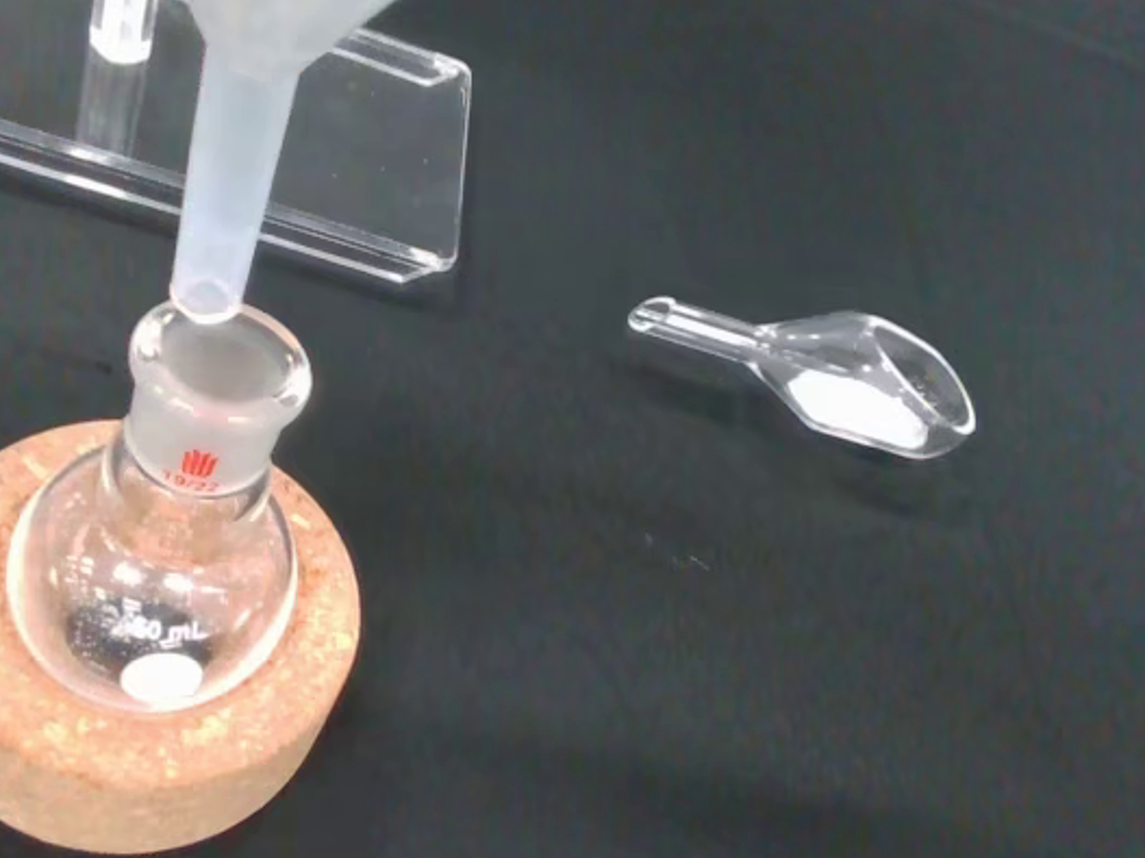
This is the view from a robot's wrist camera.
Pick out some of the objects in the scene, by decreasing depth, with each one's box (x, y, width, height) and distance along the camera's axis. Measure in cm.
- glass weighing scoop: [628, 298, 348, 162], 37.8 cm
- glass round-bottom flask: [7, 304, 304, 408], 21.7 cm

